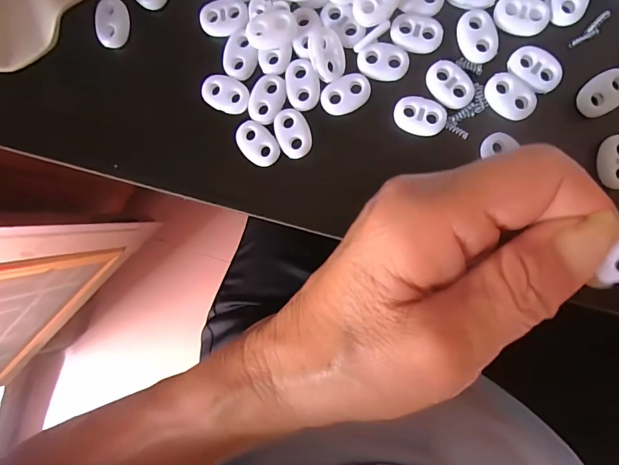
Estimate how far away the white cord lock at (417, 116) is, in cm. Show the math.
Edge pixels: (393, 116), (447, 116)
Physical span ≈ 2.4 cm
Span in pixels = 447 − 393 = 54 px
Focal length ≈ 420 px
Distance = focal length × physical span ÷ span in pixels = 420 × 2.4 ÷ 54 = 18.7 cm
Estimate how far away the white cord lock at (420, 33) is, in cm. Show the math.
Edge pixels: (390, 33), (443, 33)
Physical span ≈ 2.4 cm
Span in pixels = 443 − 390 = 53 px
Distance = focal length × physical span ÷ span in pixels = 420 × 2.4 ÷ 53 = 19.0 cm
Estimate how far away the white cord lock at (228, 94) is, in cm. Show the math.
Edge pixels: (201, 94), (249, 94)
Physical span ≈ 2.2 cm
Span in pixels = 249 − 201 = 48 px
Distance = focal length × physical span ÷ span in pixels = 420 × 2.2 ÷ 48 = 19.3 cm
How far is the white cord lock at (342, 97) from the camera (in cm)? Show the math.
Edge pixels: (322, 107), (369, 81)
Physical span ≈ 2.4 cm
Span in pixels = √((369 − 322)² + (107 − 81)²) = 54 px
Distance = focal length × physical span ÷ span in pixels = 420 × 2.4 ÷ 54 = 18.7 cm
